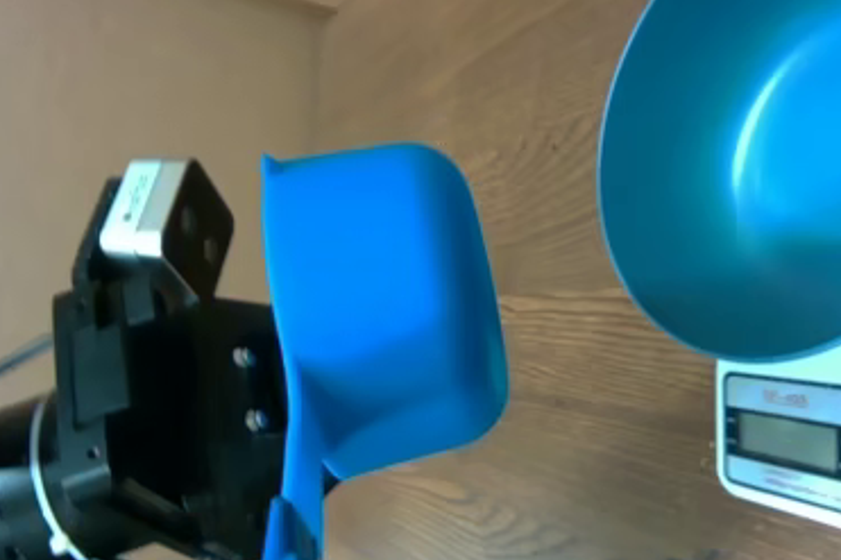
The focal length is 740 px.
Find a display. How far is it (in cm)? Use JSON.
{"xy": [792, 440], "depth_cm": 33.1}
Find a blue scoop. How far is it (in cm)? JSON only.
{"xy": [384, 295], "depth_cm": 14.7}
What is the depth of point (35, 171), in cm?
81.3
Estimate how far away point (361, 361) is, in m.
0.147
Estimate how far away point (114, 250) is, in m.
0.239
